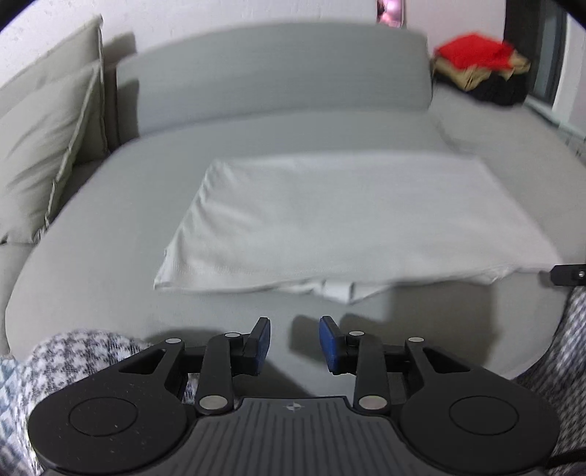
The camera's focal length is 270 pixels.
Q1. What distance separates the point at [274, 205] from the grey sofa at [110, 256] in mm? No need to be exact. Just the number.
A1. 215

Q2. Between the point at [316, 353] and the point at [296, 142], what's the distance in mm? No need to be exact. Just the number.
A2. 369

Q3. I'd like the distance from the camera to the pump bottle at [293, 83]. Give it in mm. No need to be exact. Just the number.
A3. Not in view.

Q4. Say the depth of the point at [398, 222]. Give it in mm. No need to be exact. Just the number.
A4. 267

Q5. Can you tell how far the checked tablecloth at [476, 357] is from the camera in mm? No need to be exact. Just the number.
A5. Not in the image.

Q6. Is there a folded white cotton garment in view? Reply YES or NO.
A6. YES.

